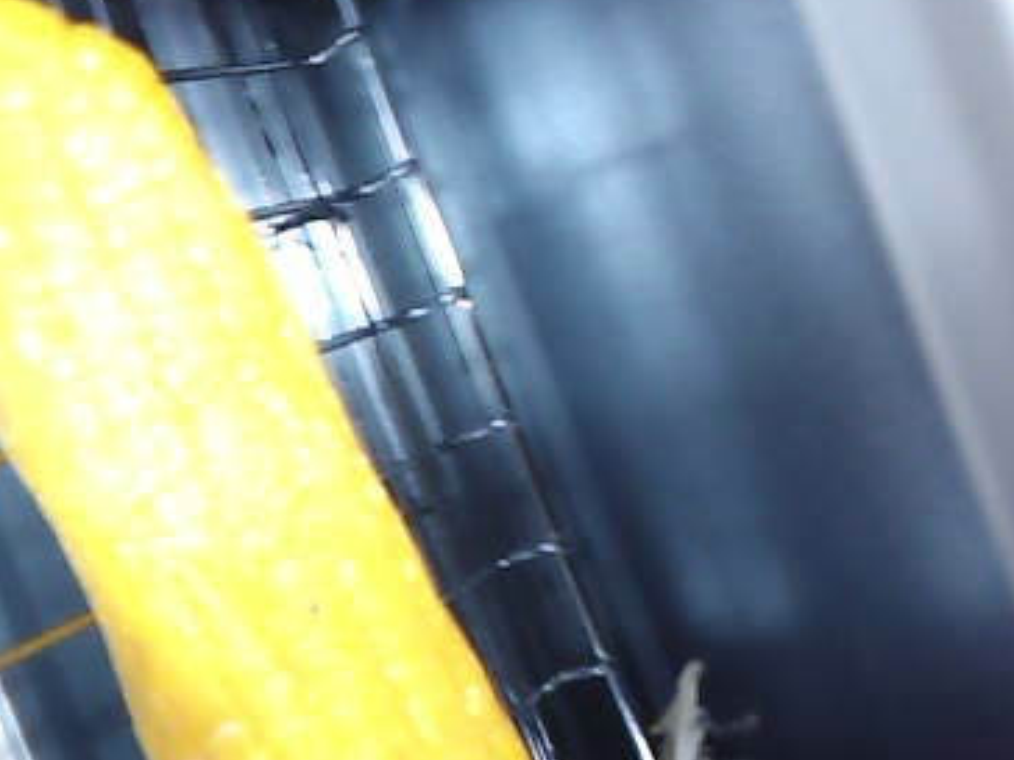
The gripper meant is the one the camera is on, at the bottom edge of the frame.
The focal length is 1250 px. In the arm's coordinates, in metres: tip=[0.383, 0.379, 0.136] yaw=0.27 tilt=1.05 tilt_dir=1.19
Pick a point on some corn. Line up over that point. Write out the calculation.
Corn: at (227, 569)
Going straight down, the gripper lands at: (330, 753)
Gap right in the image ≈ -0.011 m
Gap up in the image ≈ 0.020 m
Image right, in the arm's axes = (cos(yaw), sin(yaw)) = (cos(0.27), sin(0.27)) = (0.964, 0.267)
Image up, in the arm's axes = (-sin(yaw), cos(yaw)) = (-0.267, 0.964)
Move = gap right × image right + gap up × image up = -0.011 × (0.964, 0.267) + 0.020 × (-0.267, 0.964) = (-0.016, 0.016) m
New position = tip + move = (0.383, 0.379) + (-0.016, 0.016) = (0.367, 0.395) m
Length of the move = √((-0.016)² + 0.016²) = 0.023 m
Already lined up (within 0.02 m)? 0.023 ≥ 0.02, so no
